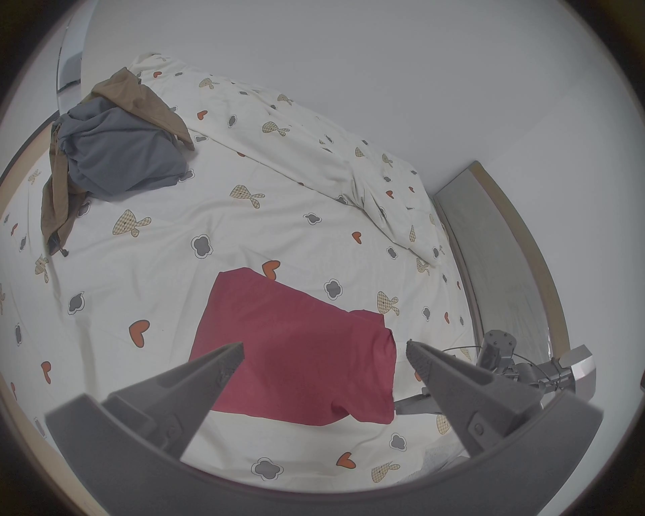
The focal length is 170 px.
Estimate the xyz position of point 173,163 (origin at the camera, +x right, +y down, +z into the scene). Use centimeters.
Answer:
(-33.1, -21.4, 28.3)

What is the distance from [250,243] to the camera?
0.338m

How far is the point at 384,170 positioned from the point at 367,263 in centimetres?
57.1

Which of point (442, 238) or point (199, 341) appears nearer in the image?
point (199, 341)

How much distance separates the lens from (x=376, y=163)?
721 millimetres

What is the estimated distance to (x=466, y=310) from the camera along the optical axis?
2.145ft

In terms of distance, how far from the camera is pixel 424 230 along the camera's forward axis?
61.4cm

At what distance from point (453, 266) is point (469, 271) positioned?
11.8cm

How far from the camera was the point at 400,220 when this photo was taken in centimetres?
54.9

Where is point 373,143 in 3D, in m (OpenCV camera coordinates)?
(0.273, -0.618, 0.810)

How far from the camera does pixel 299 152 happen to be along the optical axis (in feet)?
1.549

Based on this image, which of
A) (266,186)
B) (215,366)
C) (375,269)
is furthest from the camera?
(375,269)

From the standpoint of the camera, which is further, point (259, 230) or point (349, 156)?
point (349, 156)

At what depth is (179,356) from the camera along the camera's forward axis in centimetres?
19.4

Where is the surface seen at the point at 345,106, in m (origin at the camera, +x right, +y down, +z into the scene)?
(0.119, -0.761, 0.693)

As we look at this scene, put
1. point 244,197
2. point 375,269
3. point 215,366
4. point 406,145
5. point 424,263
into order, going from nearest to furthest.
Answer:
point 215,366 → point 244,197 → point 375,269 → point 424,263 → point 406,145

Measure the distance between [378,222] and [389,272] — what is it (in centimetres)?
17.2

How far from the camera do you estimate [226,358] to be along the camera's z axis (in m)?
0.073

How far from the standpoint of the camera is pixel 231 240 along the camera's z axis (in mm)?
320

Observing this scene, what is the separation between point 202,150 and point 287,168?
257 millimetres

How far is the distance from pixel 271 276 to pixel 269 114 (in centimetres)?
56.6

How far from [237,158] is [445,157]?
116.6 cm

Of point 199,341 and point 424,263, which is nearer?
point 199,341
